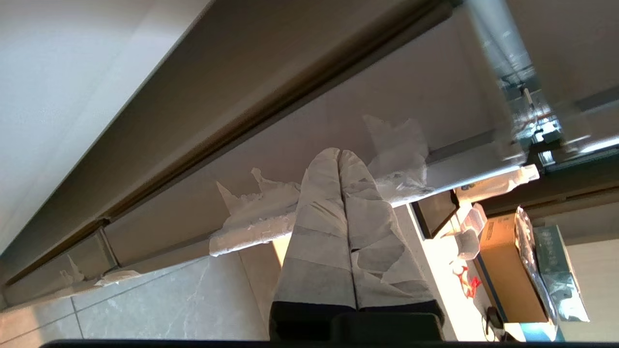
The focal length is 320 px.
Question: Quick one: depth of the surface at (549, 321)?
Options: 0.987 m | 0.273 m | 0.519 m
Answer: 0.987 m

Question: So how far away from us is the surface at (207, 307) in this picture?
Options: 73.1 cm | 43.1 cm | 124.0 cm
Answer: 124.0 cm

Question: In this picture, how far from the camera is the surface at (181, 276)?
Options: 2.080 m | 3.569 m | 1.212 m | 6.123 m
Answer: 1.212 m

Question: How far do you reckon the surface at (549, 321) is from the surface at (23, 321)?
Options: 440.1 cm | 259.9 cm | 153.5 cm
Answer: 153.5 cm

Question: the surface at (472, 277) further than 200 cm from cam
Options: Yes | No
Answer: No

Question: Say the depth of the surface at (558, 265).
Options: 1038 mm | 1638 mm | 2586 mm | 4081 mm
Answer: 1038 mm

